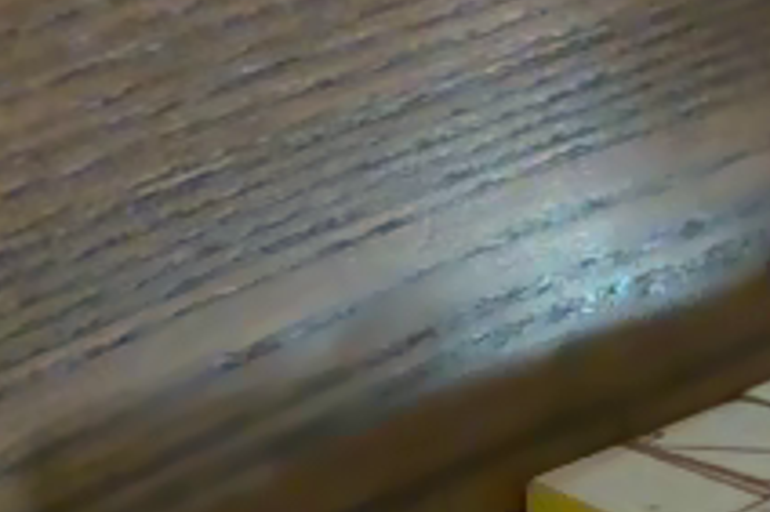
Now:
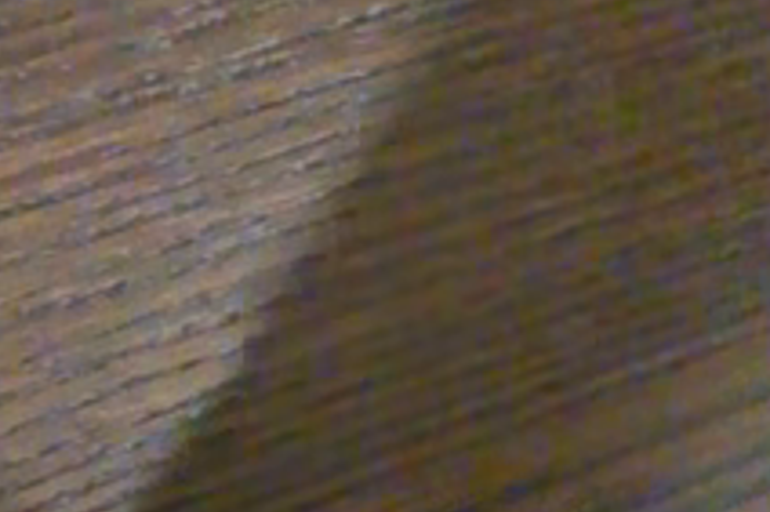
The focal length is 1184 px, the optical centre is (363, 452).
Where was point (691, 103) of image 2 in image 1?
[91, 63]
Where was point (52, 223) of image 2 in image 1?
out of view
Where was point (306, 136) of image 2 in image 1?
out of view
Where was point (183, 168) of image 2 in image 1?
out of view
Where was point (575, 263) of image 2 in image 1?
out of view
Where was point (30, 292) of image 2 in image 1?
out of view
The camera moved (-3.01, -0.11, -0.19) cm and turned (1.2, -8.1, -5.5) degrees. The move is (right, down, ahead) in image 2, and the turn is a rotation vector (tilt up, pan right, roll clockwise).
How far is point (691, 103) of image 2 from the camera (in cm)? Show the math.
Match in image 1: (91, 63)
Lens distortion: small
Corrected for the turn = (91, 63) rotated by (-1.2, 8.1, 5.5) degrees = (300, 82)
Parallax in x = 300 − 691 = -391 px
Pixels from centre = 300 − 363 = -63 px
Depth = (focal length × move right − pixels from centre × move ahead) / parallax = (1184 × (-3.01) − (-63) × (-0.19)) / (-391) = (-3563.84 − 11.97) / (-391) = -3575.81 / (-391) = 9.1 cm
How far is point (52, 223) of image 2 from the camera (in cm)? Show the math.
Match in image 1: out of view, so can't triangulate
Depth ≈ 7.6 cm
